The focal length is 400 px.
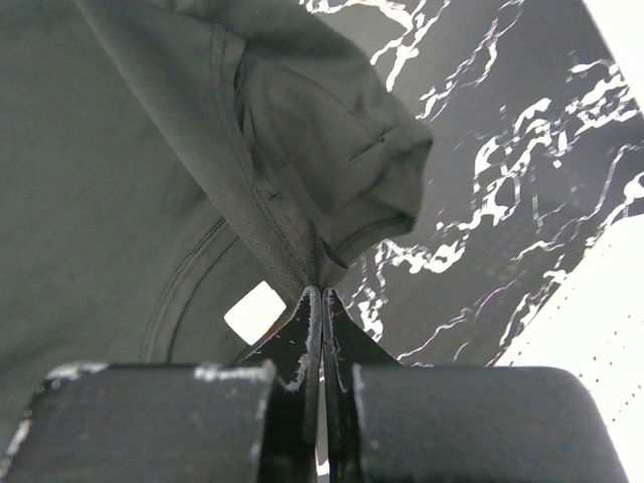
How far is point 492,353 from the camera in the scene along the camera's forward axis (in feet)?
0.967

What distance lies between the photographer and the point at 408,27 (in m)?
0.243

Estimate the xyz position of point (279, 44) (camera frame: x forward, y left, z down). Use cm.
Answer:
(22.3, 2.7, -11.4)

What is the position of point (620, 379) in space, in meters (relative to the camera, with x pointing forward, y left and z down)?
(0.340, -0.257, 0.117)

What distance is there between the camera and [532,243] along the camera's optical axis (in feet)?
0.962

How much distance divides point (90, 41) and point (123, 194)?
0.251ft

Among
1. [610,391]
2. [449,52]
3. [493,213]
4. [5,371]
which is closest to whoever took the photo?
[5,371]

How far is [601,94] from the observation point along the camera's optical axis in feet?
0.970

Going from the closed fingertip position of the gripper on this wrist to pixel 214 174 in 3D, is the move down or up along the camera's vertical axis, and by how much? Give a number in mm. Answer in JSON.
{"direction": "up", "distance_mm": 50}

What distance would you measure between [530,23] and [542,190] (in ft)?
0.382

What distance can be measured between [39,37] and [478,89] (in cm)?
25.2

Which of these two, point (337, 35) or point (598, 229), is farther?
point (598, 229)

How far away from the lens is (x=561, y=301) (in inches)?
12.17

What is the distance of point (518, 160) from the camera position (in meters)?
0.280

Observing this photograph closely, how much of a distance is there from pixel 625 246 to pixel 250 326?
1.016ft

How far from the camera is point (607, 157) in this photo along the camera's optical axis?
1.002 feet

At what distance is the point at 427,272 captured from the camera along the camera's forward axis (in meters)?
0.269

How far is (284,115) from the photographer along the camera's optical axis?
0.225 meters

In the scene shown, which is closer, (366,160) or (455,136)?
(366,160)

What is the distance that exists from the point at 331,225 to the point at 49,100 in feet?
0.520

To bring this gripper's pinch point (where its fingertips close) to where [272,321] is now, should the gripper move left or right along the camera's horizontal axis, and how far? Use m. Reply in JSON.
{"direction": "left", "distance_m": 0.031}

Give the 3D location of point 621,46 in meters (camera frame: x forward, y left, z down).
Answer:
(0.292, -0.221, -0.149)

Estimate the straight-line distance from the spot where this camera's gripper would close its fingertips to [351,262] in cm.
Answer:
10.0

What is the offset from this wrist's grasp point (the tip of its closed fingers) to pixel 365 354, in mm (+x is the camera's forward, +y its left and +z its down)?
(-63, -10, 4)

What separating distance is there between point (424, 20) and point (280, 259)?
0.186 metres

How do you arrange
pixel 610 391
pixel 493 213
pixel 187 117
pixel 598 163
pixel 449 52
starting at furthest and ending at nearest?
pixel 610 391 > pixel 598 163 > pixel 493 213 > pixel 449 52 > pixel 187 117

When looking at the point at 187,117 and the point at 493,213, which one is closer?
the point at 187,117
